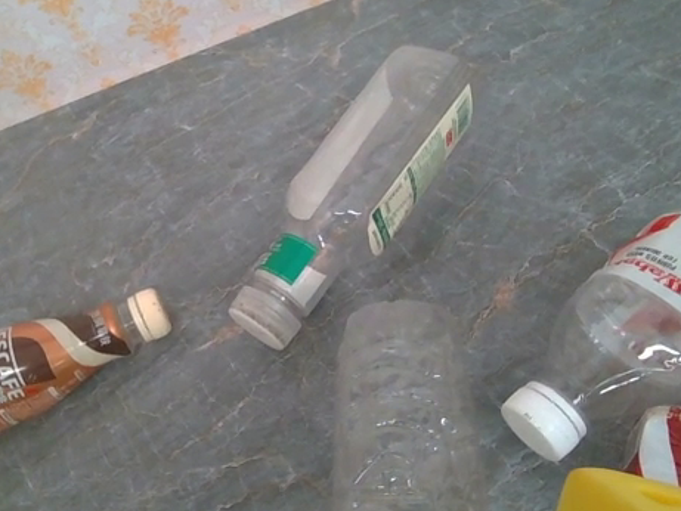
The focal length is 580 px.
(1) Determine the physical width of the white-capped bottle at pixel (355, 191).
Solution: roughly 67 millimeters
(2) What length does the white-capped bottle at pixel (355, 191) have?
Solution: roughly 206 millimeters
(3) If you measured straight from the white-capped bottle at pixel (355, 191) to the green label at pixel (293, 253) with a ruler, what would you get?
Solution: roughly 49 millimeters
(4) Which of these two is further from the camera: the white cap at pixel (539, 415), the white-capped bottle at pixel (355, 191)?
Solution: the white-capped bottle
